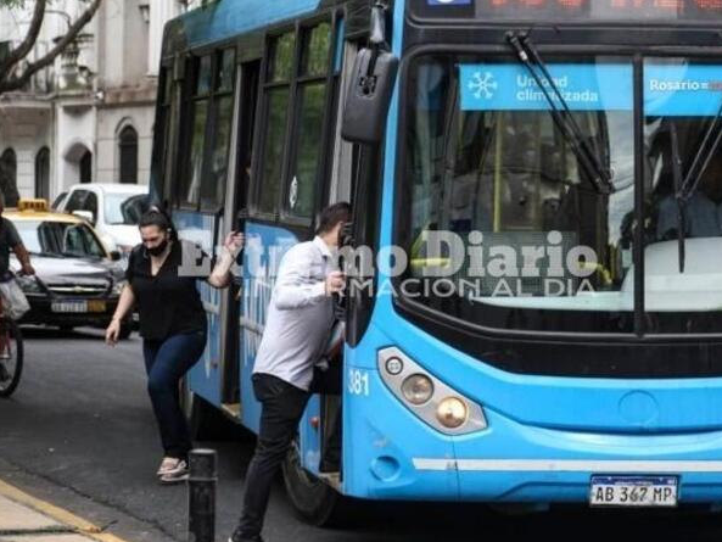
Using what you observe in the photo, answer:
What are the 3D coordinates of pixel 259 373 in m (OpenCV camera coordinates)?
(-0.48, 0.48, 9.15)

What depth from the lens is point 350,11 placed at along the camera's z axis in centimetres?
924

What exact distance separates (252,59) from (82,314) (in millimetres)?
12201

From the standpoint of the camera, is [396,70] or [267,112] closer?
[396,70]

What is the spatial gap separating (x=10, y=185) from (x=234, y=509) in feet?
78.3

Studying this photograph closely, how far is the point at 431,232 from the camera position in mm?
8433

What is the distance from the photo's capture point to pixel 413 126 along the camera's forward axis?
8441mm

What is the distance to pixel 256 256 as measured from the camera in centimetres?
1106

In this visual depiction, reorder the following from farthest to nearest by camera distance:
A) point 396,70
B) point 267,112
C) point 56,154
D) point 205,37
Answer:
point 56,154, point 205,37, point 267,112, point 396,70

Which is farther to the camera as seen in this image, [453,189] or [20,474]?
[20,474]

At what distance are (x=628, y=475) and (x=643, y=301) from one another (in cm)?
76

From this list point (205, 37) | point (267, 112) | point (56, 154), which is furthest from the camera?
point (56, 154)

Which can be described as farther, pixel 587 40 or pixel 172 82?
pixel 172 82

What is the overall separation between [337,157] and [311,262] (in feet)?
1.93

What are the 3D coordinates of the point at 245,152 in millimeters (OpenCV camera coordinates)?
(-707, -722, 11860)

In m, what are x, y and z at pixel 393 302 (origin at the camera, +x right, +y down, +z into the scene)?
(0.14, 0.14, 8.42)

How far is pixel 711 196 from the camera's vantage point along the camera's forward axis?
8.49 m

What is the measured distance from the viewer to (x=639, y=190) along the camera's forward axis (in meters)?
8.43

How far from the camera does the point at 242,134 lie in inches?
468

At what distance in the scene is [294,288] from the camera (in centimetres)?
905

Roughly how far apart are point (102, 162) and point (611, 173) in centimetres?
4316

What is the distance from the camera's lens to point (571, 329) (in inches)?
331

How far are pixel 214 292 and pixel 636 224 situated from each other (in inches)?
180
